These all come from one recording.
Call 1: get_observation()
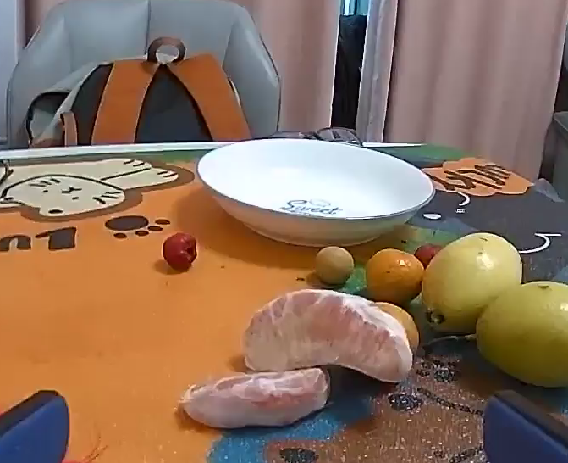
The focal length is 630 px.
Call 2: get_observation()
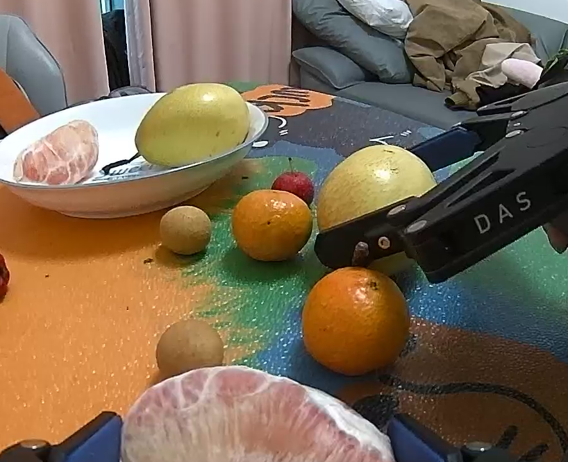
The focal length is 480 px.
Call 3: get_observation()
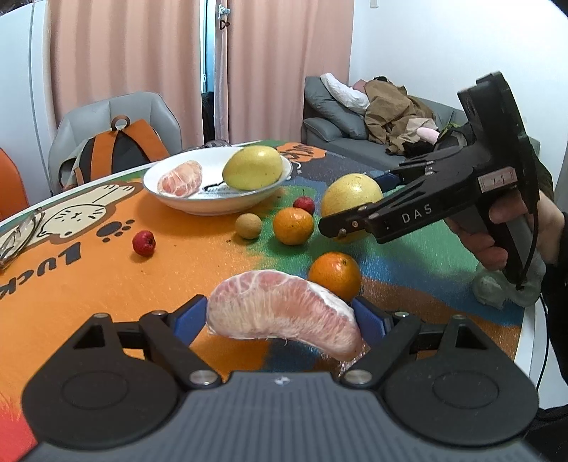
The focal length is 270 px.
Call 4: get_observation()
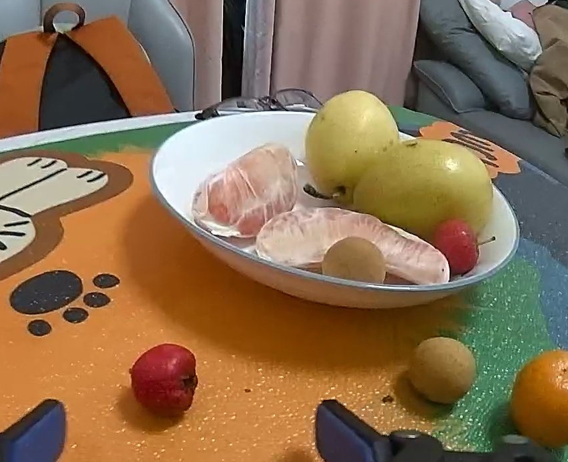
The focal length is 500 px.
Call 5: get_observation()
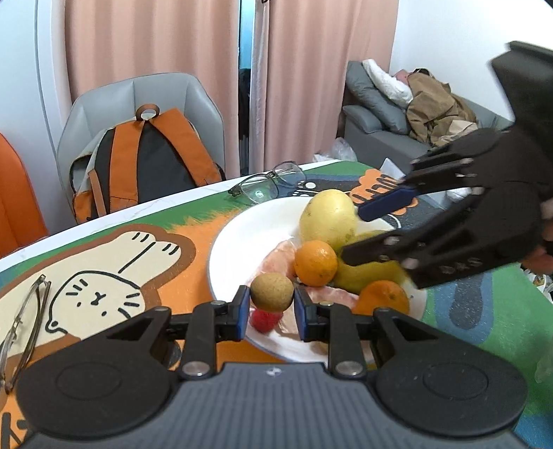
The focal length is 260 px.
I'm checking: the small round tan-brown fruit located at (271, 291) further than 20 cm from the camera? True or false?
False.
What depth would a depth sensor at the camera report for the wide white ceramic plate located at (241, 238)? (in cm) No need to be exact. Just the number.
26
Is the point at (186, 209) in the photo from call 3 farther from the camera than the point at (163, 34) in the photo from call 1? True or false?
False.
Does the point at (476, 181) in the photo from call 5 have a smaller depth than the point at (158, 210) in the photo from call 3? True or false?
True.
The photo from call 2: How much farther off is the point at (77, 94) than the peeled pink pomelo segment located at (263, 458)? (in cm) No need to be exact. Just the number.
137
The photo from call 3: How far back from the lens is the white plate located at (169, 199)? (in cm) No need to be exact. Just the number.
26
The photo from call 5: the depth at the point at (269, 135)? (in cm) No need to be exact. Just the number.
163
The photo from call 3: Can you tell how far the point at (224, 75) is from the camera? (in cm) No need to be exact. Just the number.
142
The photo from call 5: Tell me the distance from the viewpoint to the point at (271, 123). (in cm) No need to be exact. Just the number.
159
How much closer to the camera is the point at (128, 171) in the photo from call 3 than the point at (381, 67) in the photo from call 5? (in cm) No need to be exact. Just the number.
151
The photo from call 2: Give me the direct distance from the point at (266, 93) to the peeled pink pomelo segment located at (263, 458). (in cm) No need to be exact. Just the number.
50
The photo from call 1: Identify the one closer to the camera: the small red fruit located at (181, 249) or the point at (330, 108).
small red fruit located at (181, 249)
